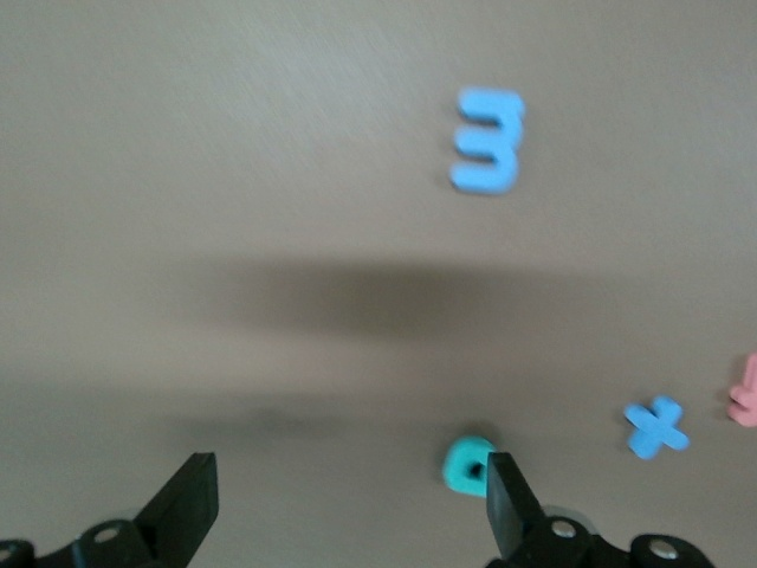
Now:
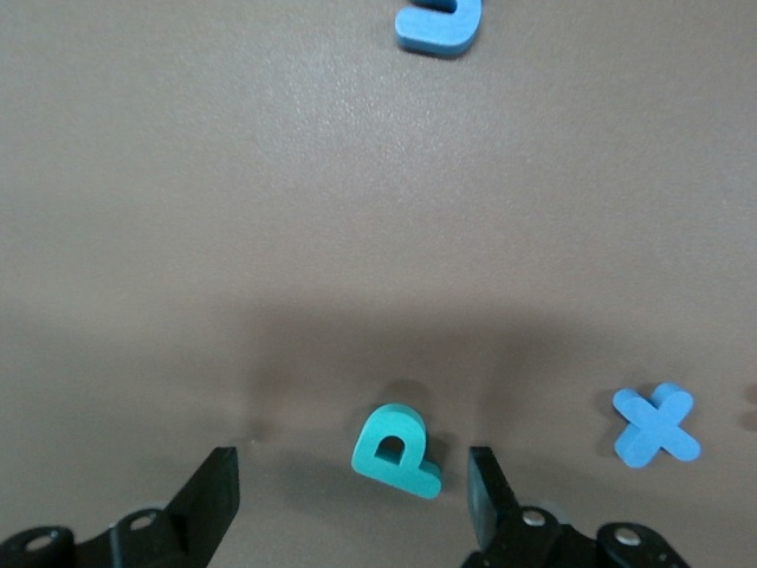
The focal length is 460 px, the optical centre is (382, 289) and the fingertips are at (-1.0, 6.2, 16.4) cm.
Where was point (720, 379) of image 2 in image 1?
[698, 388]
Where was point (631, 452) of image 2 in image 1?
[640, 448]
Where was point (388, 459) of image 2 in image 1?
[473, 478]
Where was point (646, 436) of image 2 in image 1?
[650, 436]
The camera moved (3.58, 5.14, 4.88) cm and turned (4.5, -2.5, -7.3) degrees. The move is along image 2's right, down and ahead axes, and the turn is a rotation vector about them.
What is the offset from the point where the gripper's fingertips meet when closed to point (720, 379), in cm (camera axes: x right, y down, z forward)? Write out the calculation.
In image 1: (698, 388)
Lens distortion: small
Without the rotation = (698, 388) rotated by (-4.5, 2.5, 7.3) degrees = (718, 474)
Parallax in y = 474 - 379 = 95 px
Pixels from centre = 474 - 289 = 185 px
Depth = (focal length · move down - pixels from centre · move ahead) / parallax = (460 · 5.14 - 185 · 4.88) / 95 = (2364.4 - 902.8) / 95 = 1461.6 / 95 = 15.4 cm
Right of the camera ≈ 11.5 cm
Down from the camera ≈ 3.1 cm
From the fingertips = (right, down, depth) - fingertips = (11.5, 3.1, 15.4) - (-1.0, 6.2, 16.4) = (12.5, -3.1, -1.0) cm
Would the fingertips close on that exact spot? no
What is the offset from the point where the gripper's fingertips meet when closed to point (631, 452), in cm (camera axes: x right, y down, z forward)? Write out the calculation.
In image 1: (640, 448)
Lens distortion: small
Without the rotation = (640, 448) rotated by (-4.5, 2.5, 7.3) degrees = (650, 530)
Parallax in y = 530 - 452 = 78 px
Pixels from centre = 530 - 289 = 241 px
Depth = (focal length · move down - pixels from centre · move ahead) / parallax = (460 · 5.14 - 241 · 4.88) / 78 = (2364.4 - 1176.08) / 78 = 1188.32 / 78 = 15.2 cm
Right of the camera = (x - centre x) · depth / focal length = (631 - 382) · 15.2 / 460 = 8.2 cm
Down from the camera = (y - centre y) · depth / focal length = (452 - 289) · 15.2 / 460 = 5.4 cm
From the fingertips = (right, down, depth) - fingertips = (8.2, 5.4, 15.2) - (-1.0, 6.2, 16.4) = (9.2, -0.8, -1.2) cm
Would the fingertips close on that exact spot? no
